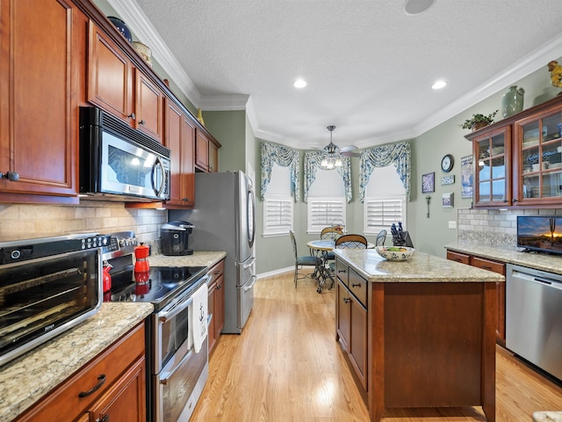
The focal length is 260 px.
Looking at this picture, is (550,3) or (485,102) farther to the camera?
(485,102)

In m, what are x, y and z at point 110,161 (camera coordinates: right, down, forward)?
(-0.87, -0.25, 1.33)

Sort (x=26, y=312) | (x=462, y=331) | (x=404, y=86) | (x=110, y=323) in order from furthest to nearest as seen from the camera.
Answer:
1. (x=404, y=86)
2. (x=462, y=331)
3. (x=110, y=323)
4. (x=26, y=312)

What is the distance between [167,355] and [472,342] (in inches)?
71.4

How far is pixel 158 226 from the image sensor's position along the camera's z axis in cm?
268

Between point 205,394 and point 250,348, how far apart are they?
2.26 ft

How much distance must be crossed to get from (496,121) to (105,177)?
3954mm

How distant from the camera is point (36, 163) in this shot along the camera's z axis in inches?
39.2

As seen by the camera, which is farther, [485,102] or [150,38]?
[485,102]

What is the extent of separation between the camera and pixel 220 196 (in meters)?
2.82

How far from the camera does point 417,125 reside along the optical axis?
4.80 meters

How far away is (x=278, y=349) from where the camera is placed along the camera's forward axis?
2.55 metres

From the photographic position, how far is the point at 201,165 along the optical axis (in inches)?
119

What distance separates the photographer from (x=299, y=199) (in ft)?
19.2

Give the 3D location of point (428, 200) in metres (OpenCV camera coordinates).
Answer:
(2.57, -0.19, 4.58)

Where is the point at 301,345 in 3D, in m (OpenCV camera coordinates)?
(0.21, 1.35, 2.61)

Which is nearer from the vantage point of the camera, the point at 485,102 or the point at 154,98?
the point at 154,98

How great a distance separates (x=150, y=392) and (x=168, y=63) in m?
2.93

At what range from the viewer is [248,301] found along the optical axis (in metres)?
3.16

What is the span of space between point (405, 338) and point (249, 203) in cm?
211

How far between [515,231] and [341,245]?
82.7 inches

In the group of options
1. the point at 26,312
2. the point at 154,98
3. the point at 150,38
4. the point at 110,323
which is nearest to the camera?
the point at 26,312

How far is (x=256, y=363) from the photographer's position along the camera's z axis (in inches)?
91.7
